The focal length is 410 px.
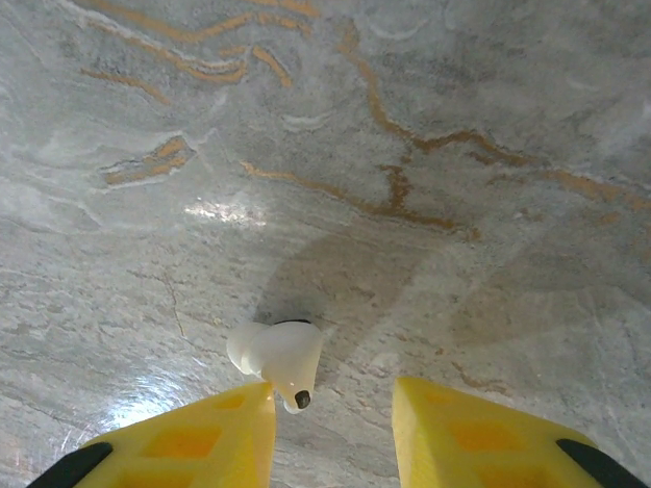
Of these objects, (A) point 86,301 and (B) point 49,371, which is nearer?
(A) point 86,301

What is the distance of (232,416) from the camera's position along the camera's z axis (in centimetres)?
7.3

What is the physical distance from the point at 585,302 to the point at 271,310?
0.07 metres

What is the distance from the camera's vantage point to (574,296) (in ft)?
0.26

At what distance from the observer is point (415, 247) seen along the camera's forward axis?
0.08 metres

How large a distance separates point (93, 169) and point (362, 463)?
0.357 ft

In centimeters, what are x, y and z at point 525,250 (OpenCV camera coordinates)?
(3.8, 0.1, 7.7)

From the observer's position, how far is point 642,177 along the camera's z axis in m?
0.07

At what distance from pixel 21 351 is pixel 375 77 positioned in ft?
0.46

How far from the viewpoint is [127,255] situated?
10.1cm

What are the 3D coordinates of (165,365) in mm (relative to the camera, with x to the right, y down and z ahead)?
(-47, 36, 120)

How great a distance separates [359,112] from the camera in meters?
0.07

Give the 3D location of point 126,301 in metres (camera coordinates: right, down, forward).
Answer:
(-0.053, 0.015, 0.109)

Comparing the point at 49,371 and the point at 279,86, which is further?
the point at 49,371

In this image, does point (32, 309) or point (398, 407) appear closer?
point (398, 407)

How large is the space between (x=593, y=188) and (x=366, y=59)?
44mm

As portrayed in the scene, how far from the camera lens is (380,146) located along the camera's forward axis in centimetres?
7.3

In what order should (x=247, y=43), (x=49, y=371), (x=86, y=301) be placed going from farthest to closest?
1. (x=49, y=371)
2. (x=86, y=301)
3. (x=247, y=43)

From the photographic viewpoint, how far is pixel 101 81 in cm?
7.9

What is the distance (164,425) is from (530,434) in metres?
0.06

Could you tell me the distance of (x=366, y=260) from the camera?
0.282 feet

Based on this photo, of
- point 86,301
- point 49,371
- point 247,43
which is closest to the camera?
point 247,43

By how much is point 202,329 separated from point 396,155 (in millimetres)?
69
